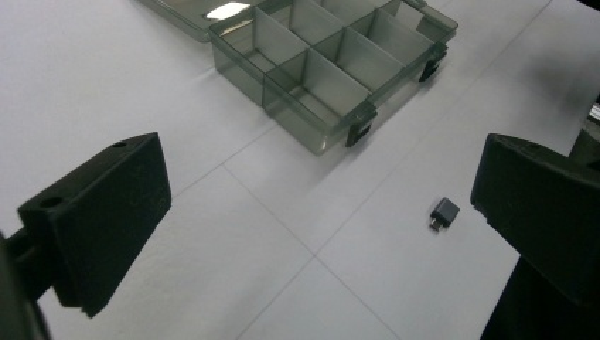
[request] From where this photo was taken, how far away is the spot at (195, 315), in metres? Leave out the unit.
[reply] 0.17
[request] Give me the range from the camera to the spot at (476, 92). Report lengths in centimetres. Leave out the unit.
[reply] 31
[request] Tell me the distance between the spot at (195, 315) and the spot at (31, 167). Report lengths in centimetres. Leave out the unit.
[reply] 15
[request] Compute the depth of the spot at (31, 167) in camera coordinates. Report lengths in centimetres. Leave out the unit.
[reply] 20
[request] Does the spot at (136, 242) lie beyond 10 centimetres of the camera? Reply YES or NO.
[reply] NO.
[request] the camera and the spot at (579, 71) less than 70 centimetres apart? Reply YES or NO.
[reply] YES.
